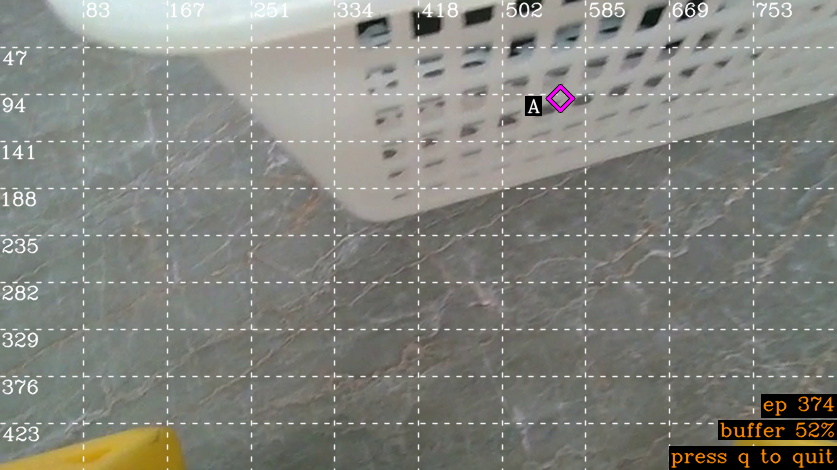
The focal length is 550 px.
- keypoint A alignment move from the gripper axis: right 1.1 inches, up 1.8 inches
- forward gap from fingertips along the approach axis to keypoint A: 3.0 inches
